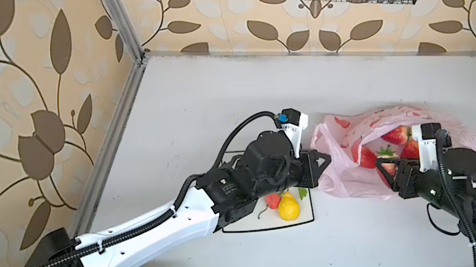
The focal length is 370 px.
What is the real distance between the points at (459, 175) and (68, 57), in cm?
90.8
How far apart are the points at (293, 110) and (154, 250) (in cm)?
33.6
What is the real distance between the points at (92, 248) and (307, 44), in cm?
92.2
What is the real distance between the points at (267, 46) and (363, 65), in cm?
32.7
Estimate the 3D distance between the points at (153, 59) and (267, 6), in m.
0.434
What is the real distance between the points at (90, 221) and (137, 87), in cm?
42.1
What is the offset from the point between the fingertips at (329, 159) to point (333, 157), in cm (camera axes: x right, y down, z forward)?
0.9, -0.3, 0.9
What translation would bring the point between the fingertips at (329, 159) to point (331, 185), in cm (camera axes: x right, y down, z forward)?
0.3, 5.1, -0.8
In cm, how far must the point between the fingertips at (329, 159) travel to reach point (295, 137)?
11.0
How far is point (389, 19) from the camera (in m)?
1.164
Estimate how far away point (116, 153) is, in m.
1.005
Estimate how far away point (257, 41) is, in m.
1.231
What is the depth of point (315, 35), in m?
1.214
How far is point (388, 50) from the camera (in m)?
1.258
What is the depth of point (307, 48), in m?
1.253
